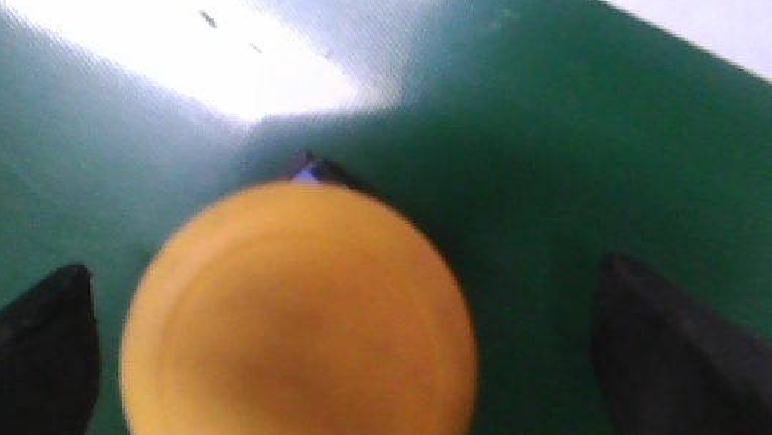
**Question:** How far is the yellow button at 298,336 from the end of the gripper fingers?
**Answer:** 2.6cm

